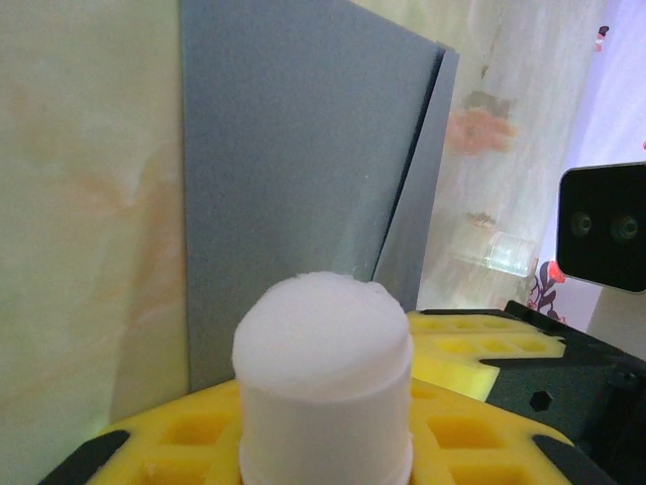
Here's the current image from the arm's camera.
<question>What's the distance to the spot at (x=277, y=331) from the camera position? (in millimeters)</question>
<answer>The spot at (x=277, y=331) lies at roughly 49 millimeters from the camera.</answer>
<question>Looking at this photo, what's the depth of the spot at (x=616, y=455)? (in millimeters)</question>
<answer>The distance from the camera to the spot at (x=616, y=455) comes out to 114 millimeters.</answer>
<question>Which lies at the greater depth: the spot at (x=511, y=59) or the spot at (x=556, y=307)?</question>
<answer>Looking at the spot at (x=511, y=59) and the spot at (x=556, y=307), the one further back is the spot at (x=556, y=307).</answer>
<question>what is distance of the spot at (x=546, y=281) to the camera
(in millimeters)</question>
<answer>The spot at (x=546, y=281) sits 549 millimeters from the camera.</answer>
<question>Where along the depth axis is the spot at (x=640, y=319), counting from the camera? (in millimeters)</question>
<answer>By my estimate, the spot at (x=640, y=319) is 132 millimeters from the camera.</answer>
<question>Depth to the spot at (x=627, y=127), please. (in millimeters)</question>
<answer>The depth at the spot at (x=627, y=127) is 465 millimeters.</answer>
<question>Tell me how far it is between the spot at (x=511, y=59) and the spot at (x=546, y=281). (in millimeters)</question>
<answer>The vector from the spot at (x=511, y=59) to the spot at (x=546, y=281) has a length of 440 millimeters.</answer>
